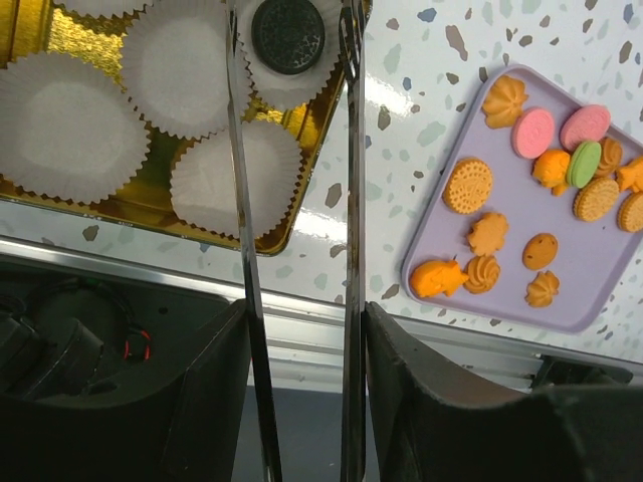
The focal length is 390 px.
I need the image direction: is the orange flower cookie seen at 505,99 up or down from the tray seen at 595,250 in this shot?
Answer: up
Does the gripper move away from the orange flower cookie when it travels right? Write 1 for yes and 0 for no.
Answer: 0
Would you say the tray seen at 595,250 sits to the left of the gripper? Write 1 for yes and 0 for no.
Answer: 0
